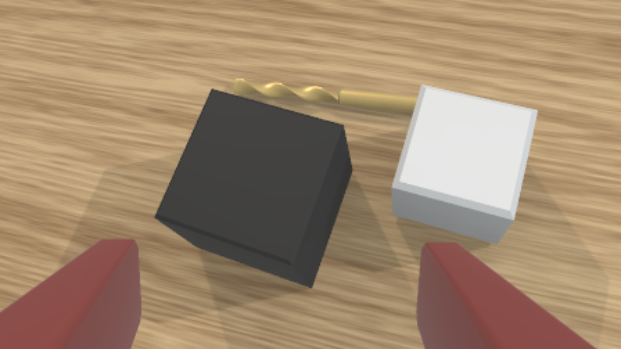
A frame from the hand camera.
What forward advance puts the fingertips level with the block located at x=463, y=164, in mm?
38

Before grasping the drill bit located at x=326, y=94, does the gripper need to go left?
no

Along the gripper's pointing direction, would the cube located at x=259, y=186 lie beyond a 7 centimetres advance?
no

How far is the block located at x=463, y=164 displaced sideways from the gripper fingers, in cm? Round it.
right by 4

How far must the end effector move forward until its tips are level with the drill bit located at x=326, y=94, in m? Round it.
0.08

